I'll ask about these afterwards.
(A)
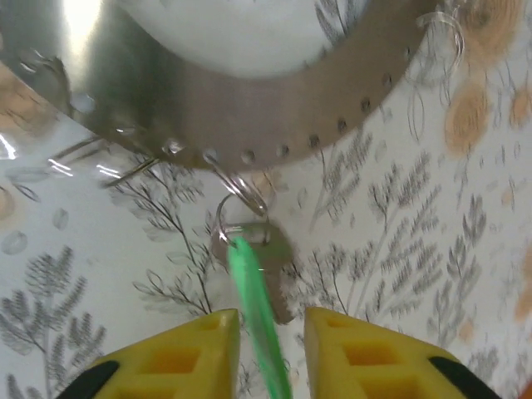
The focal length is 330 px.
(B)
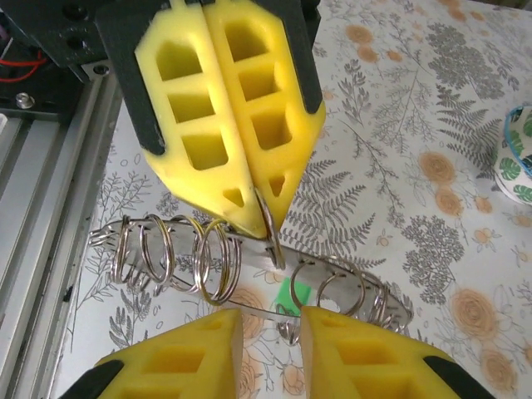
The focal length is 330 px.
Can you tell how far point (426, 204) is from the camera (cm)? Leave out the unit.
31.2
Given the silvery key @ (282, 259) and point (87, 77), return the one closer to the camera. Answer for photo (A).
point (87, 77)
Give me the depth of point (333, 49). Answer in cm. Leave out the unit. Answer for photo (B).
40.5
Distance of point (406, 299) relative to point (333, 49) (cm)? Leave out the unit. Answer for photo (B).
30.7
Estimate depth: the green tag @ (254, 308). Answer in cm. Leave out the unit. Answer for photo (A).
11.0
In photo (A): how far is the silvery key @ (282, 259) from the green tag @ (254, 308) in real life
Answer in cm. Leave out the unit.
2.1
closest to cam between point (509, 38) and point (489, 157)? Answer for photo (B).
point (489, 157)
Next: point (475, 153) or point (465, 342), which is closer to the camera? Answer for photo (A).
point (475, 153)
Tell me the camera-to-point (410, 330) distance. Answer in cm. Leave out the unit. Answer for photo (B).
24.9
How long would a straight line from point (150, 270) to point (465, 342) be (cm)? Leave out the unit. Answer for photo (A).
21.1
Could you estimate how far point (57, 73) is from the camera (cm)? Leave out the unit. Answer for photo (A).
7.5
